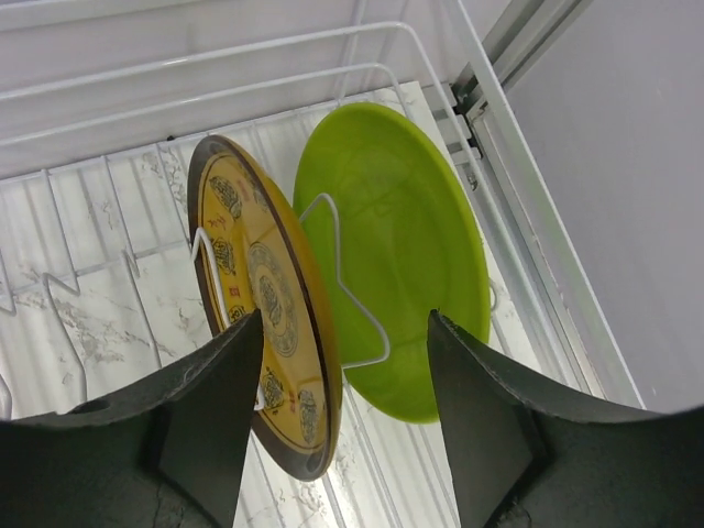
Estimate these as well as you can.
Test item: indicate whether the lime green plate at x=411, y=259 is located left or right of the gripper.
A: left
B: right
-> B
What's the depth to the lime green plate at x=411, y=259?
A: 0.123 metres
B: 0.192 metres
C: 0.079 metres
D: 0.298 metres
-> B
